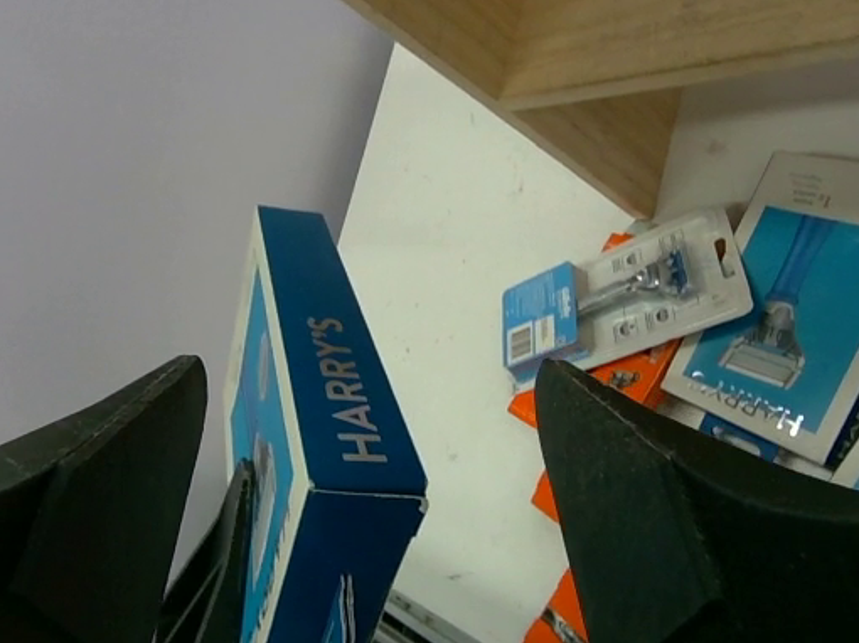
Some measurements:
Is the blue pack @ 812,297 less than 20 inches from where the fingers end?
yes

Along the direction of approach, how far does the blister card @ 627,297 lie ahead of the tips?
9 inches

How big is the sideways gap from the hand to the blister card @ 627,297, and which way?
8 inches to the right

